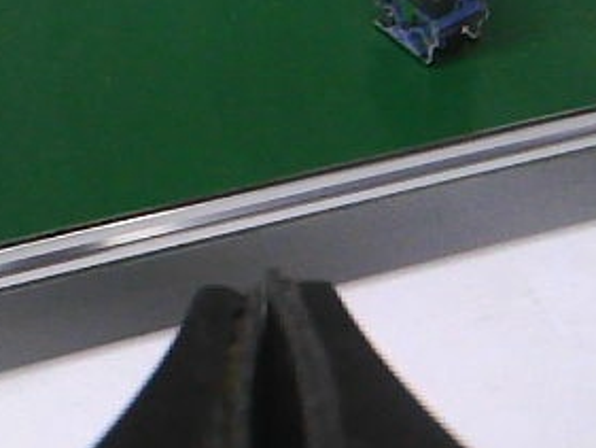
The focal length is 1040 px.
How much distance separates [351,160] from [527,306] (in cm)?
10.2

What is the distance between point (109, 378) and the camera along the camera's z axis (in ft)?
1.291

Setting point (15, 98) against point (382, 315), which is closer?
point (15, 98)

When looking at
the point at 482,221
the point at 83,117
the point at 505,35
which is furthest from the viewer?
the point at 482,221

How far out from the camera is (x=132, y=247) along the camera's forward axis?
36.3cm

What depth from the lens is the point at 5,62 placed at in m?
0.398

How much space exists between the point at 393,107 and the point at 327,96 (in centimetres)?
2.5

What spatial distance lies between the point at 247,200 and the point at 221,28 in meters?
0.086

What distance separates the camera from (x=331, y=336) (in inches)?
4.12

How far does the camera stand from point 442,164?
0.383 meters

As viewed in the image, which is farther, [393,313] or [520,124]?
[393,313]

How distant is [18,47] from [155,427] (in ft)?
1.120

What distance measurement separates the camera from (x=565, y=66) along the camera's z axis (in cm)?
40.2

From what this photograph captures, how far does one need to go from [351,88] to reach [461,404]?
122 mm

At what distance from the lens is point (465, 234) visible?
0.440 meters

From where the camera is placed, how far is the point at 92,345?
1.319ft

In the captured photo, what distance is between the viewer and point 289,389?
103mm

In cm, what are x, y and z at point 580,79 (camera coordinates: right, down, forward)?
(10.7, -5.5, 39.8)

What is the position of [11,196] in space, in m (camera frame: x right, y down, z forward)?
(-0.099, -0.009, 0.356)

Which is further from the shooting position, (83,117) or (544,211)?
(544,211)

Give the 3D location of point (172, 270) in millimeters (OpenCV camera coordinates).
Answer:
(-51, 19, 424)

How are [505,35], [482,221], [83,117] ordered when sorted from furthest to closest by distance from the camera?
[482,221], [505,35], [83,117]

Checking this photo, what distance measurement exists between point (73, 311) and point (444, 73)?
17.2 cm
